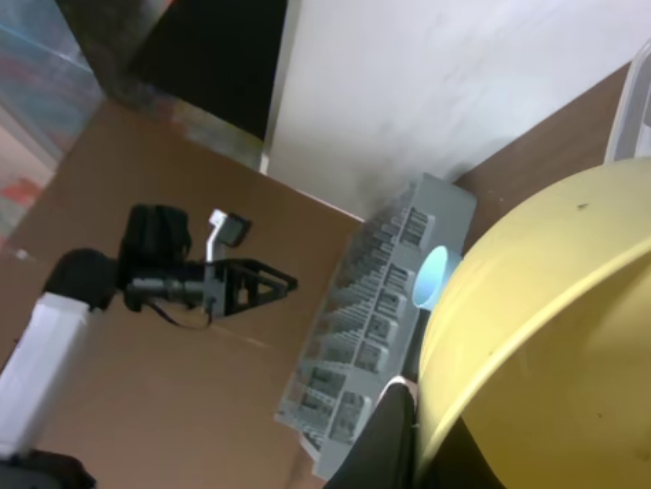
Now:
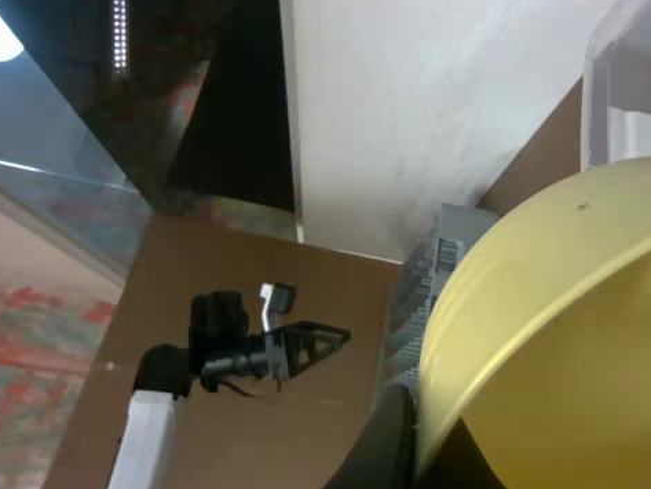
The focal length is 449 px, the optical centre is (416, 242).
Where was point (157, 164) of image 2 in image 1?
[121, 47]
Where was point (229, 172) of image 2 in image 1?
[201, 78]
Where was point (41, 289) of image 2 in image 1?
out of view
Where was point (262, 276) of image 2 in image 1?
[213, 199]
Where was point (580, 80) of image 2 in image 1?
[597, 85]
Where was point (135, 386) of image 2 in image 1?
[46, 287]
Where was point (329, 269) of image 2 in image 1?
[286, 208]
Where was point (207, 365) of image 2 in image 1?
[134, 282]
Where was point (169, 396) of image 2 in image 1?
[84, 305]
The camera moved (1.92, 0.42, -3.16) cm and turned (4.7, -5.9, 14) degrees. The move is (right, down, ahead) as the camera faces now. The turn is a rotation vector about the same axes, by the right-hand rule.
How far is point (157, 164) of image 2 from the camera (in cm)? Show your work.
Same point in image 1: (121, 47)
Lens distortion: small
Without the rotation = (121, 47) rotated by (-4.7, 5.9, -14) degrees = (159, 164)
Parallax in x = 159 - 157 = 2 px, too small to triangulate
Depth by eye ~ 97.8 cm
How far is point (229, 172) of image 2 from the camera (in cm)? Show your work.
Same point in image 1: (201, 78)
Lens distortion: small
Without the rotation = (201, 78) rotated by (-4.7, 5.9, -14) degrees = (232, 172)
Parallax in x = 232 - 229 = 3 px, too small to triangulate
Depth by eye ~ 97.0 cm
